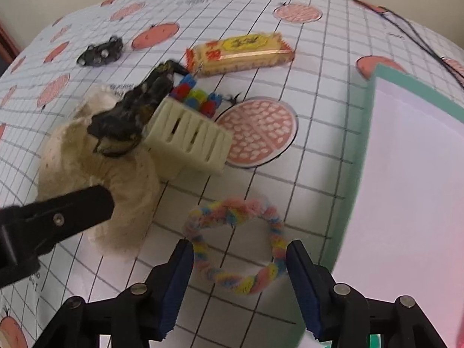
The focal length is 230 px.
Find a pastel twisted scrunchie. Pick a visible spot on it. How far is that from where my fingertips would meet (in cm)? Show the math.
Where the fingertips would meet: pixel (240, 247), depth: about 12.9 cm
Pastel twisted scrunchie: pixel (230, 211), depth: about 13.4 cm
Ahead = object depth - fingertip depth = 13.4 - 12.9 = 0.5 cm
Right of the fingertips: about -0.6 cm
Down from the fingertips: about -2.0 cm
Straight-line distance = sqrt(ahead^2 + right^2 + down^2) = sqrt(0.5^2 + (-0.6)^2 + (-2.0)^2) = 2.1 cm
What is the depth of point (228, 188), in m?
0.162
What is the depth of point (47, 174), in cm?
9.6
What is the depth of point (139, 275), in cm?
14.3
